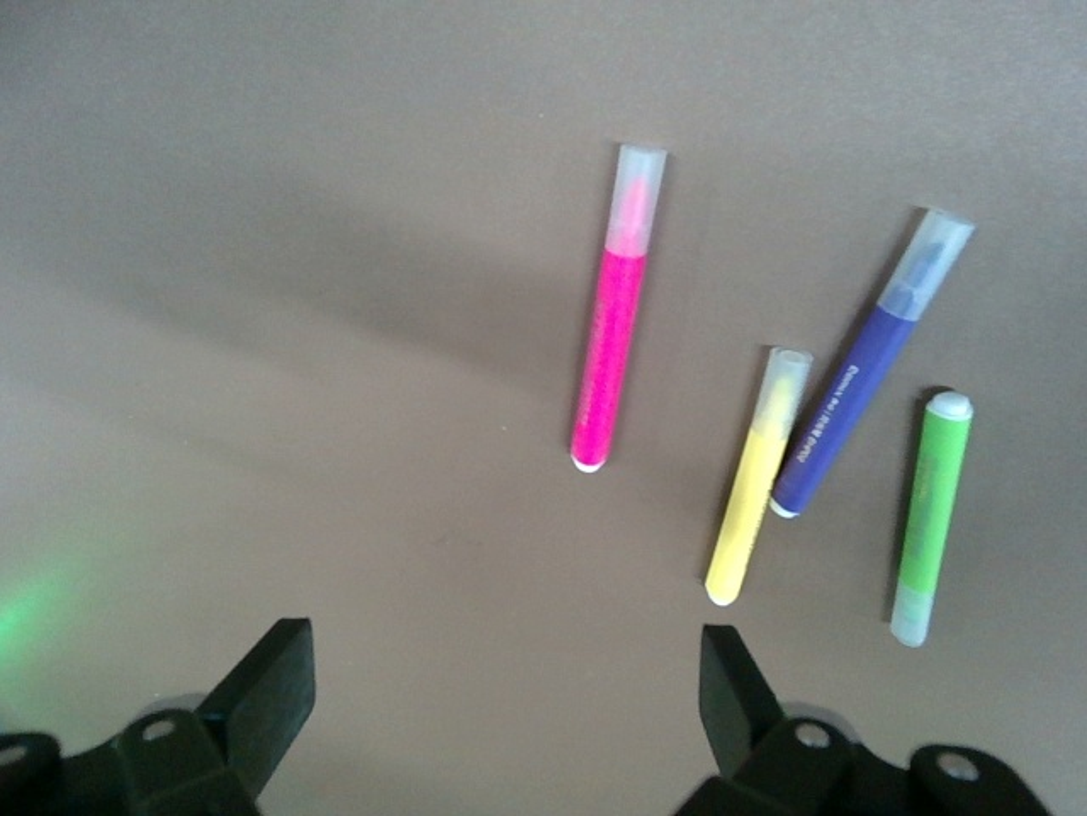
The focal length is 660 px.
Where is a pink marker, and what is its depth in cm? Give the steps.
Pixel: (610, 332)
Opposite edges: (588, 472), (643, 148)
Size in pixels = sqrt((643 - 588)^2 + (472 - 148)^2) = 329 px
Actual size: about 13.0 cm
Depth = focal length * actual size / size in pixels = 660 * 13.0 / 329 = 26.1 cm
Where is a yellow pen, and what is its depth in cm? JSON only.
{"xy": [754, 476], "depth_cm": 27.5}
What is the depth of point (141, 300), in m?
0.285
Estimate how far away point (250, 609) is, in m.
0.386
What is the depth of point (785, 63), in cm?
20.4
